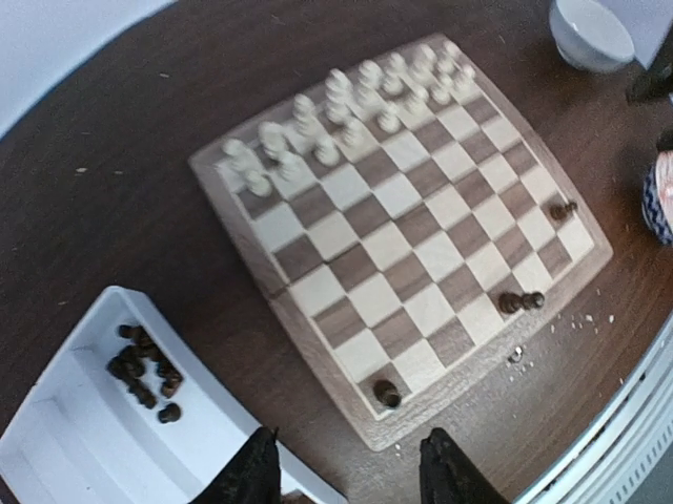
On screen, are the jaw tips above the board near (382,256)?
No
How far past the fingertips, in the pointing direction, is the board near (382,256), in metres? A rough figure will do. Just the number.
0.18
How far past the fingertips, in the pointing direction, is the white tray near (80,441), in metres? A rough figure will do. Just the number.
0.09
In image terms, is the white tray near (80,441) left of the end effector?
Yes
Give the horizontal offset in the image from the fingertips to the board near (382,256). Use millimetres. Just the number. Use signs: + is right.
+24
